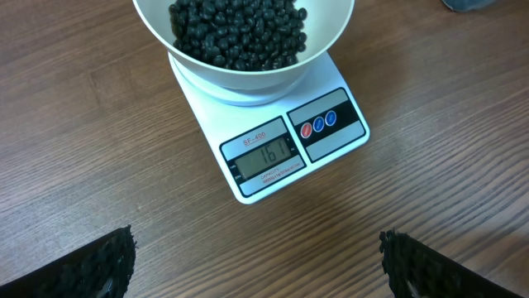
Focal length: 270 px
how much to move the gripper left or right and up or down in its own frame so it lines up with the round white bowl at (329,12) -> right: 56 mm / up: 77 mm
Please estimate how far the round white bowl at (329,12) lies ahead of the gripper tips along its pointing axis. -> 191 mm
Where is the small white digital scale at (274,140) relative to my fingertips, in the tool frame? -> right: 9 mm / down: 33 mm / forward: 164 mm
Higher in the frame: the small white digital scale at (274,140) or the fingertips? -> the small white digital scale at (274,140)
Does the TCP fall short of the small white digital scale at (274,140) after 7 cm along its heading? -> yes
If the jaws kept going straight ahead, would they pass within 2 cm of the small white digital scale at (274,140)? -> no
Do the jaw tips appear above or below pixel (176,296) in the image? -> above
